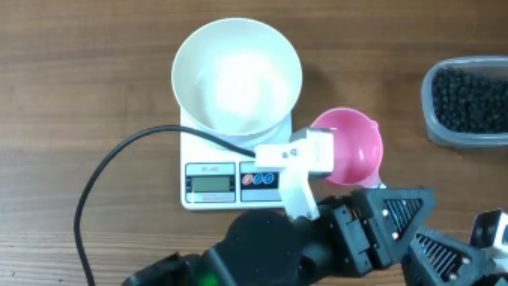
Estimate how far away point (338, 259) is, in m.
0.57
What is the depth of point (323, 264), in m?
0.57
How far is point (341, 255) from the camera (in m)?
0.57
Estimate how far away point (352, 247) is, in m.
0.55
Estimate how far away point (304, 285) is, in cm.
56.9
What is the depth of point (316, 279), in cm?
57.2
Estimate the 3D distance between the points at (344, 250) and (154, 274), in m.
0.16
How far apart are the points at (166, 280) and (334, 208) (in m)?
0.14
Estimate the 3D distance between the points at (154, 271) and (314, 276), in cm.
13.3
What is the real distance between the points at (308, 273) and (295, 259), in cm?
8.6
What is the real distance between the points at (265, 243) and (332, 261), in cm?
10.9
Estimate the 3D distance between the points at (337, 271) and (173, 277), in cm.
14.2
